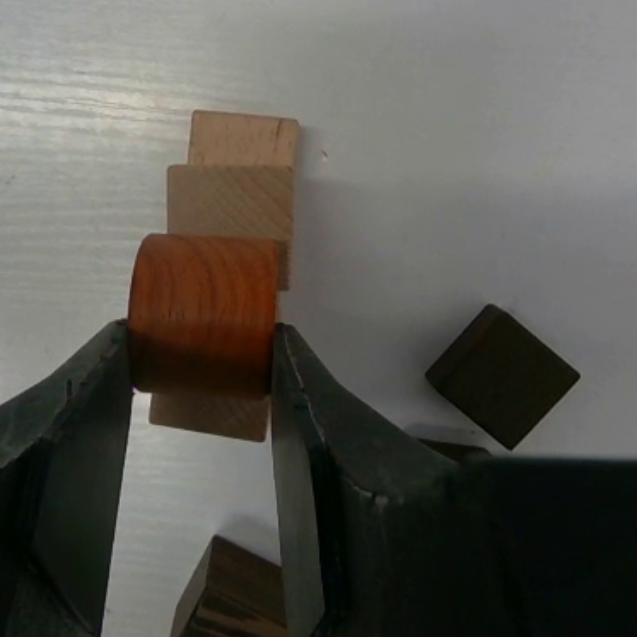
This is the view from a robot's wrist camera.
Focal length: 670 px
### Were the dark brown wooden cube at x=497, y=373 and the rounded reddish-brown wooden block at x=202, y=299 swapped, would the camera then see the dark brown wooden cube at x=497, y=373 to the right or left of the rounded reddish-brown wooden block at x=202, y=299?
left

### When the gripper slides sideways to push the dark brown wooden cube at x=497, y=373, which side of the gripper trails, left or right, from the camera's view?
left

